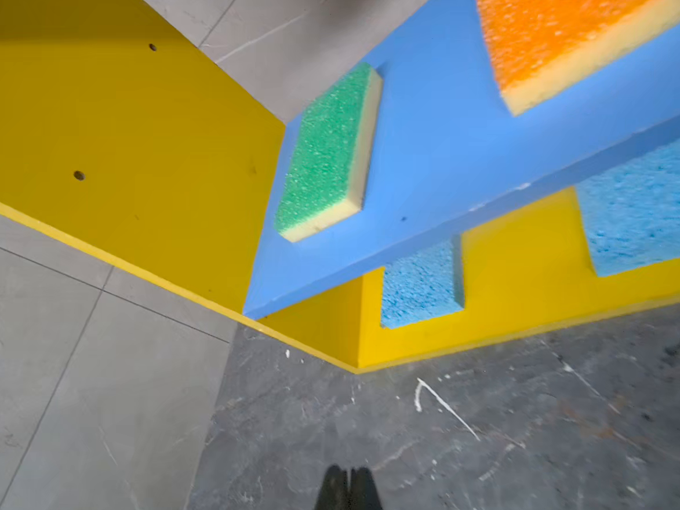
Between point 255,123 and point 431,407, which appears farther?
point 255,123

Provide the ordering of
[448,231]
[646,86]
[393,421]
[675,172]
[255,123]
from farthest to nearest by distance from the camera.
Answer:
[255,123], [393,421], [675,172], [448,231], [646,86]

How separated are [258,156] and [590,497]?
337 mm

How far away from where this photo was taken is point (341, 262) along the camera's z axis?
233mm

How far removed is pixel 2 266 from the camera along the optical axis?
1.653 feet

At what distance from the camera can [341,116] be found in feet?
0.877

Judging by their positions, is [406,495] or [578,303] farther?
[406,495]

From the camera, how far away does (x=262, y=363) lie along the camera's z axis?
0.513 meters

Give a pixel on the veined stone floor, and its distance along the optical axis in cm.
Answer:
(602,454), 21.7 cm

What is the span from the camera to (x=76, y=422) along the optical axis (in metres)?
0.514

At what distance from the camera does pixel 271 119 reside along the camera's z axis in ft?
1.284

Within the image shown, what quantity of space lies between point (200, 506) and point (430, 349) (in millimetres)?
359

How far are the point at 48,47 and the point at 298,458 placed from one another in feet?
1.219

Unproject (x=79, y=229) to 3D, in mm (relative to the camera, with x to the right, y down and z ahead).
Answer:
(-152, -14, 234)

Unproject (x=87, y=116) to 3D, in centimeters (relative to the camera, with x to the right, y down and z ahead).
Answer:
(-16.2, -8.4, 25.9)

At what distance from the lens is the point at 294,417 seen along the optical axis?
422mm

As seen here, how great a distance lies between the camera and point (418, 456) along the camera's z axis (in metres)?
0.299

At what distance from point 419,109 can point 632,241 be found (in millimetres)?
149
